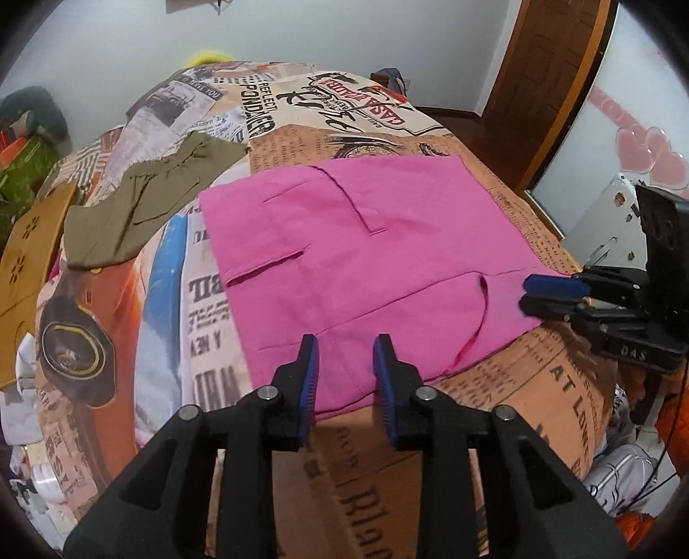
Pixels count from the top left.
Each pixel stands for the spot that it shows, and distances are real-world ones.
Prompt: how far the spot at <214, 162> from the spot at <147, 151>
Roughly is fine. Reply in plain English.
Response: Straight-line distance, the spot at <214, 162> to the spot at <147, 151>: 22 cm.

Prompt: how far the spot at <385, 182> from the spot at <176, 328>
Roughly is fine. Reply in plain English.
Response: Straight-line distance, the spot at <385, 182> to the spot at <176, 328>: 21 cm.

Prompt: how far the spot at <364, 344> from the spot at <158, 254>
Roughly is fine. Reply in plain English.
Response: Straight-line distance, the spot at <364, 344> to the spot at <158, 254>: 19 cm.

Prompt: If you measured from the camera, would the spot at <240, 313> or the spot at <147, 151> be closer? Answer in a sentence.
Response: Checking the spot at <240, 313> against the spot at <147, 151>, the one with less depth is the spot at <240, 313>.

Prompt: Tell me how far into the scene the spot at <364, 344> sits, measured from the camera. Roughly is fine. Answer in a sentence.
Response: The range from the camera to the spot at <364, 344> is 13 cm.

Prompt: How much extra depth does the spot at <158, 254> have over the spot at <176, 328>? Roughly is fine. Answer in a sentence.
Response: Depth-wise, the spot at <158, 254> exceeds the spot at <176, 328> by 5 cm.

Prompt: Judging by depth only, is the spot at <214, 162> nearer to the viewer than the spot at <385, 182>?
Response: No

